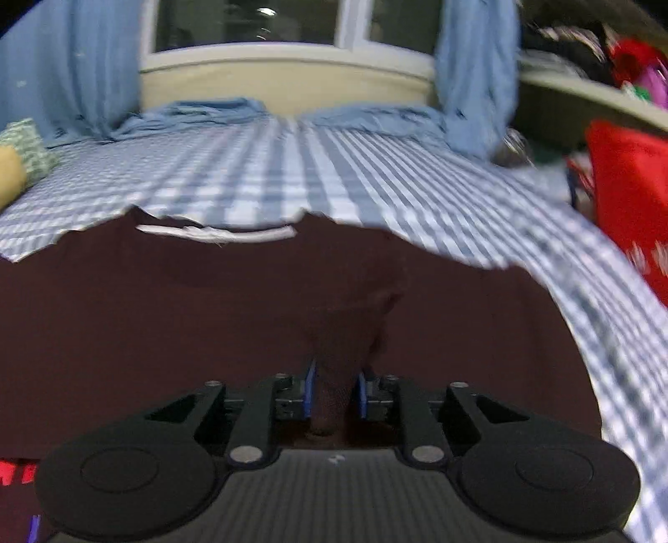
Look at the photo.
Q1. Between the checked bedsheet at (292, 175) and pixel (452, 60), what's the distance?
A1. 87.0cm

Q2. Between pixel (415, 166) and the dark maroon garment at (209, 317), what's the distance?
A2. 57.4cm

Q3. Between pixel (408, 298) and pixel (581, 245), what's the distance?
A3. 43.4cm

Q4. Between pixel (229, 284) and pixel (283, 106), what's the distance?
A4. 108.2cm

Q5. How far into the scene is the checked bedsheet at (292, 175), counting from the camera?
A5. 47.9cm

